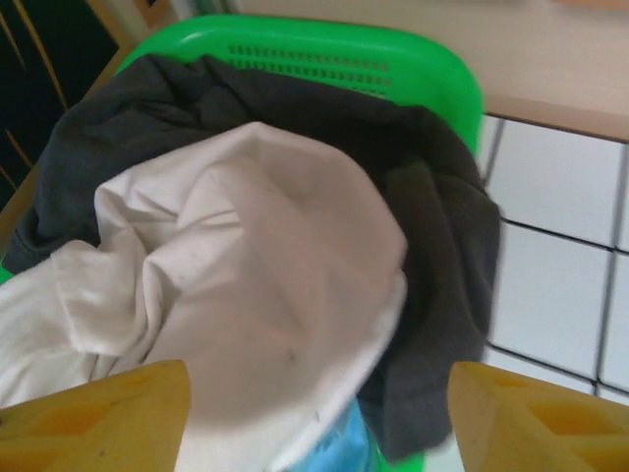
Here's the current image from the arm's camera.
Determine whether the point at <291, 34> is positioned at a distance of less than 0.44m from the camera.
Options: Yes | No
Yes
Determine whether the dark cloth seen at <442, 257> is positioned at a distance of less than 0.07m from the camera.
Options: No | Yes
No
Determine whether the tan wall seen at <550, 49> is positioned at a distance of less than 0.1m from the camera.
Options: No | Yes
No
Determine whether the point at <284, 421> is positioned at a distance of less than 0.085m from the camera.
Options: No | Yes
No
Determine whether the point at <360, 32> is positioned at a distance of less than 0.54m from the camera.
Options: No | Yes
Yes
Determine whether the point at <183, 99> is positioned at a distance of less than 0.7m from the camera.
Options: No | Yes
Yes
